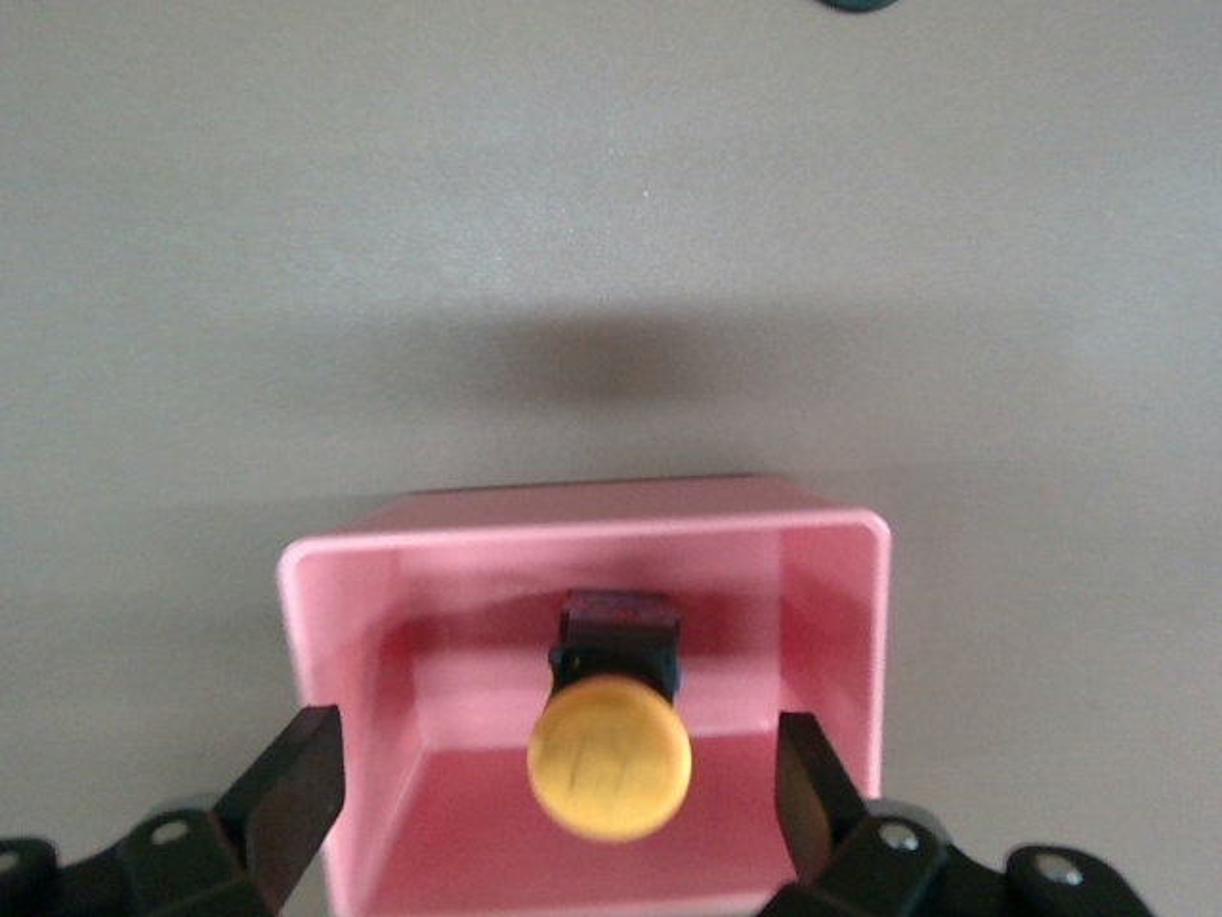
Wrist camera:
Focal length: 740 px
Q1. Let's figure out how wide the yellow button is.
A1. 1.5 in.

